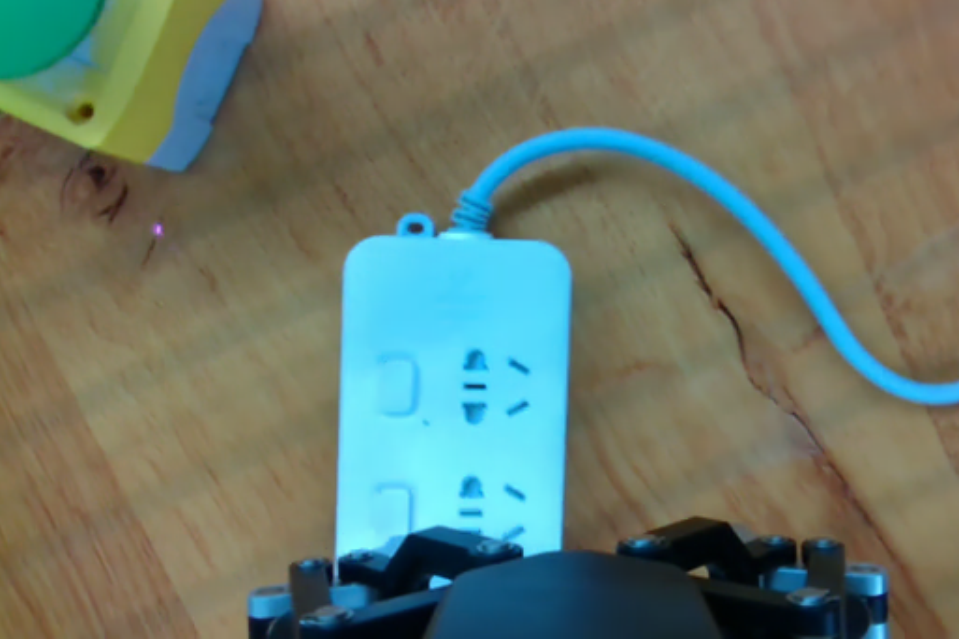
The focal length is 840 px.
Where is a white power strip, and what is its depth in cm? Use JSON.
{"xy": [458, 299], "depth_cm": 27.6}
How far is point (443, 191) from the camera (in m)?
0.303
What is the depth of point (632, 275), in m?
0.310
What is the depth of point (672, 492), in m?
0.316
